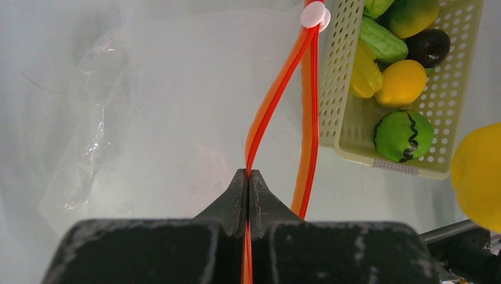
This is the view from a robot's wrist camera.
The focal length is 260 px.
[request] Would moving the green striped fruit near column 404, row 134 left or right bring it to the horizontal centre of the image?
[reply] Left.
[request] From what you can see, is the yellow fruit near column 404, row 76 narrow enough to fit between fingers opened to 100 mm? Yes or no?
[reply] Yes.
[request] To land on the pale yellow lattice basket near column 350, row 113, should the ridged green vegetable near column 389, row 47 move up or down on screen?
[reply] Down.
[request] can you tell me if the green striped fruit near column 404, row 134 is down or up from the yellow fruit near column 404, row 76 in the picture?
[reply] Down.
